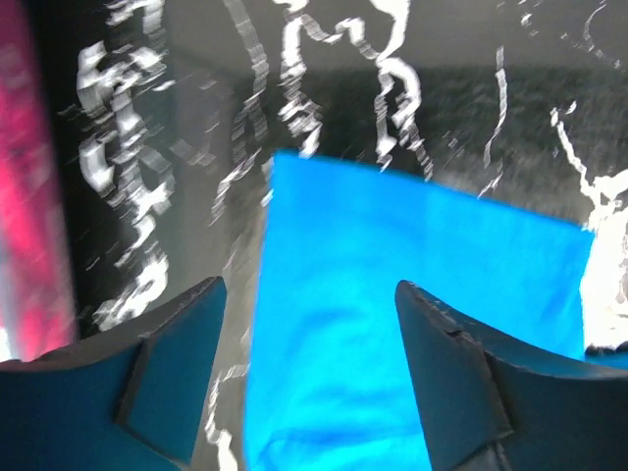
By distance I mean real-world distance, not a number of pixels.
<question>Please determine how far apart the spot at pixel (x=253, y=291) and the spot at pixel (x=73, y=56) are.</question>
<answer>16.7cm.</answer>
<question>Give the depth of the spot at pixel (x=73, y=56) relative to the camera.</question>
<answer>21.2cm.</answer>
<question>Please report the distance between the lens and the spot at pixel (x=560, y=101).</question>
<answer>17.8cm.</answer>
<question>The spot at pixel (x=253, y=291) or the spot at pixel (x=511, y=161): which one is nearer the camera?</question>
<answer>The spot at pixel (x=511, y=161).</answer>
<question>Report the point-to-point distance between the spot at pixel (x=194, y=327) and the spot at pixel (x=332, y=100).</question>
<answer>13.5cm.</answer>
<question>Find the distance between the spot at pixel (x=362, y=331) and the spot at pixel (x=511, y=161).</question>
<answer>12.0cm.</answer>
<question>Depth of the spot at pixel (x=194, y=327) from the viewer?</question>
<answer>11.2cm.</answer>
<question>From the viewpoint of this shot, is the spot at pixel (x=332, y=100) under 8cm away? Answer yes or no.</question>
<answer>No.</answer>
